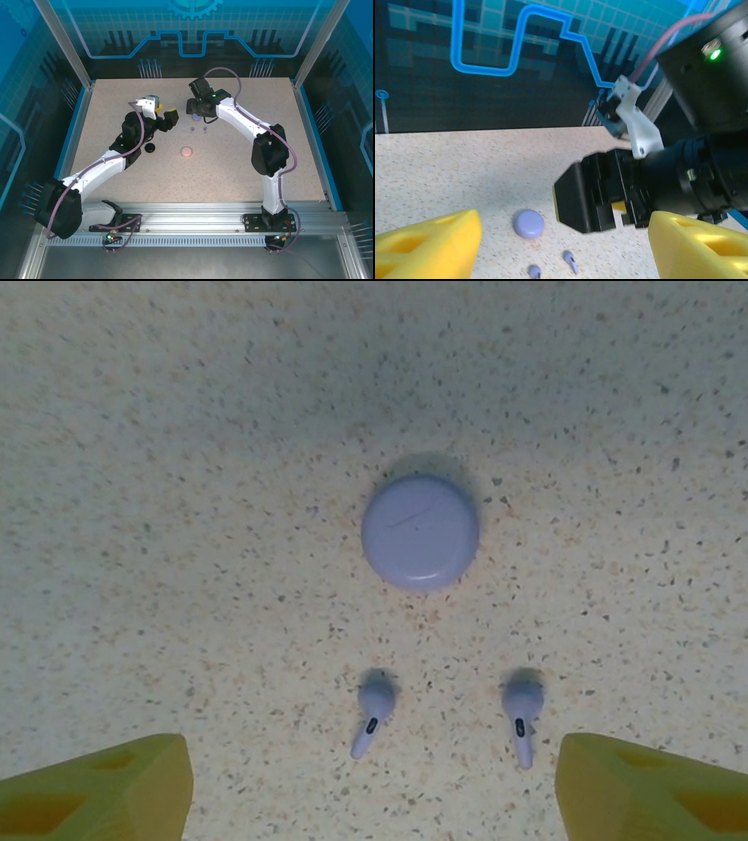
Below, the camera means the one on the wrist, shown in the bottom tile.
- estimated depth of the round purple case seen at (421,528): 0.219 meters.
- distance camera to the spot at (710,375): 0.223 meters.
- depth to the spot at (490,769): 0.223 meters.
- measured depth of the spot at (721,446): 0.220 meters.
- the spot at (346,445) z distance from camera: 0.250 meters.
